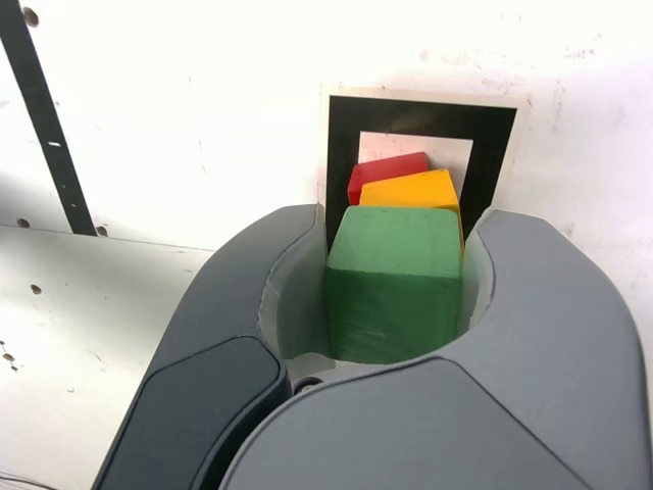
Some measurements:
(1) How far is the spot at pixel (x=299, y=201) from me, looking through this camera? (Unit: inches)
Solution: approx. 10 inches
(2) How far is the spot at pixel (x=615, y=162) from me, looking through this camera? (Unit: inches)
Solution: approx. 8 inches
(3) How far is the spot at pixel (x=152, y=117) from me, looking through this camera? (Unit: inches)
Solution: approx. 9 inches
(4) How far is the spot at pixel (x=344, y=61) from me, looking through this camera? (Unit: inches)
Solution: approx. 8 inches
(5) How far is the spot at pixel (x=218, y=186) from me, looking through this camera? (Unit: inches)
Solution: approx. 10 inches
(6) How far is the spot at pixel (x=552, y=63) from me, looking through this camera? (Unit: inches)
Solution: approx. 7 inches
